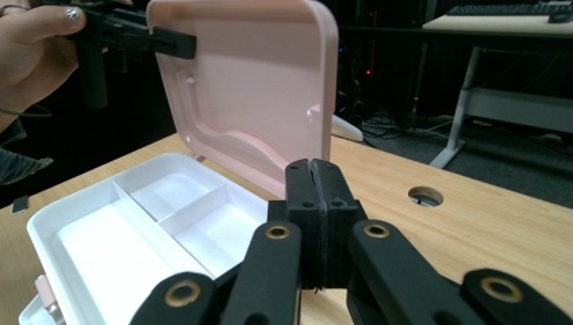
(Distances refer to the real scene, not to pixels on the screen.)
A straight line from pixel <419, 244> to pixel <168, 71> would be 0.364 metres long.
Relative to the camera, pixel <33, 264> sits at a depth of 0.395 metres.
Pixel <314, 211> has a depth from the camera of 0.076 metres.
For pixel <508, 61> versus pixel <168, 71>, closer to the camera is pixel <168, 71>.
